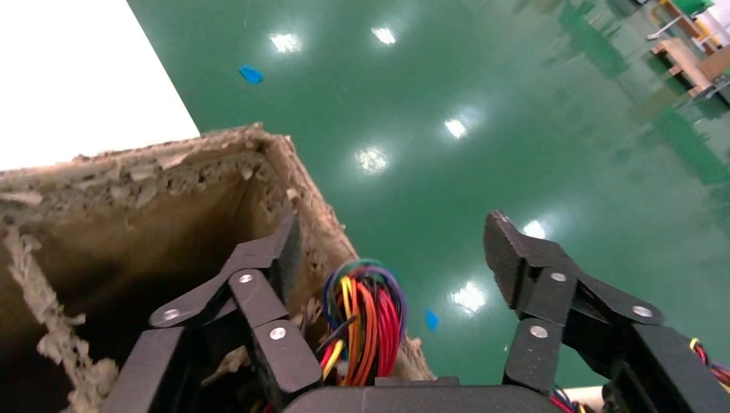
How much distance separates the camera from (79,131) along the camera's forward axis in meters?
0.371

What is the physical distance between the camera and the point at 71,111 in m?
0.375

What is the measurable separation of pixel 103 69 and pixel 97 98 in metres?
0.043

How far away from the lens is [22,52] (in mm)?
378

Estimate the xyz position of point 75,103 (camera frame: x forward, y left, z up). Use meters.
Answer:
(0.380, 0.299, 0.110)

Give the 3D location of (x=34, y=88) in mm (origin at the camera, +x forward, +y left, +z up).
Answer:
(368, 330, 121)

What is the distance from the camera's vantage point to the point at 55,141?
1.166ft

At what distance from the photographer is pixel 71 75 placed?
39.2 centimetres

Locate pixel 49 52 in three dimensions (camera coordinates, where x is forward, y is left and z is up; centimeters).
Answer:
(39.1, 33.4, 16.7)

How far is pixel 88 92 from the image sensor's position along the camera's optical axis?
1.286ft

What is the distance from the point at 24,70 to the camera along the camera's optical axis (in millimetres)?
371

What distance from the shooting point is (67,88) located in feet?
1.258

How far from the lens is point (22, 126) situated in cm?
34.8
